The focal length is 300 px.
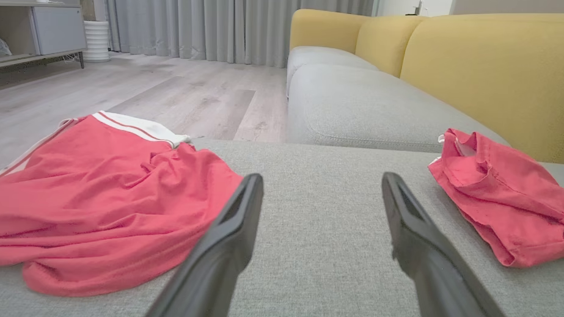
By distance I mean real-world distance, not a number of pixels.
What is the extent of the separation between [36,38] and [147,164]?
254.5 centimetres

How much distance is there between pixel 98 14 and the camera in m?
3.214

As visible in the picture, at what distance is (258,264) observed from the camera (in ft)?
0.807

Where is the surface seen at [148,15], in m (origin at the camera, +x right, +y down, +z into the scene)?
(-1.504, -1.631, 3.577)

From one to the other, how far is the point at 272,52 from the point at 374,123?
3255 mm

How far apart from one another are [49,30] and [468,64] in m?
2.731

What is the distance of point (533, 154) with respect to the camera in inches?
26.59

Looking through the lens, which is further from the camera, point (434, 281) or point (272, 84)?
point (272, 84)

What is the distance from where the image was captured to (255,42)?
3669 millimetres

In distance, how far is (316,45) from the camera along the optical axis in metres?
2.822

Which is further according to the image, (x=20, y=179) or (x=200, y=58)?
(x=200, y=58)

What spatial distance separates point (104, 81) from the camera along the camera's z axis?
2.387 meters

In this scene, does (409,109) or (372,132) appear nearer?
(372,132)

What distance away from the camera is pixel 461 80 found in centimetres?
102.7

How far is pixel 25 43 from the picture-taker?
220.9cm

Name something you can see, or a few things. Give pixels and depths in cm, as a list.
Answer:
- loose garment (96, 196): 30.5 cm

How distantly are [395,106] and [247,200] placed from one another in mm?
807

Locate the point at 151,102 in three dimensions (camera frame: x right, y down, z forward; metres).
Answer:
(-0.814, -0.355, 1.988)
